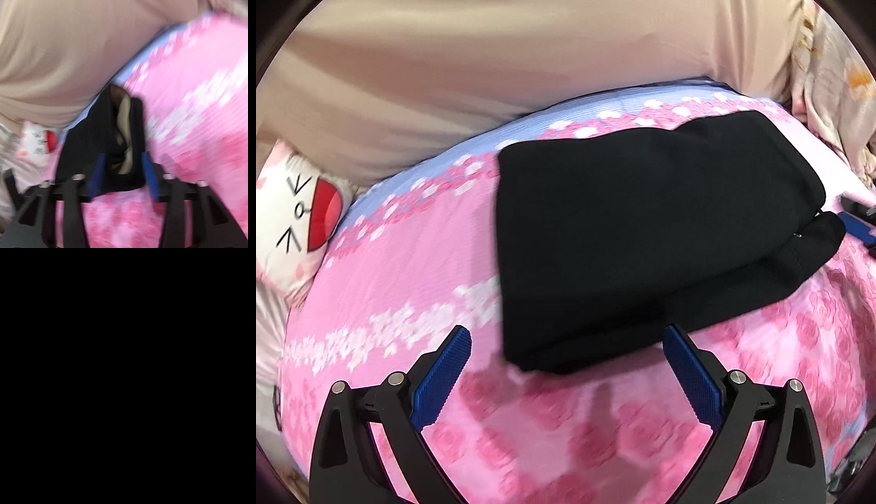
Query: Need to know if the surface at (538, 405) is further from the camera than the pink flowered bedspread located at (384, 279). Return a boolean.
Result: False
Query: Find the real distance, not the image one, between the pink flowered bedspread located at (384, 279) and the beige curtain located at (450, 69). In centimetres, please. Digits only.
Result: 32.7
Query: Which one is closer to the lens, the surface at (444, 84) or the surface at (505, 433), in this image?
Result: surface at (505, 433)
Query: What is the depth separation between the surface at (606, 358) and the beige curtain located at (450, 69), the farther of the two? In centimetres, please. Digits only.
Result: 10.8
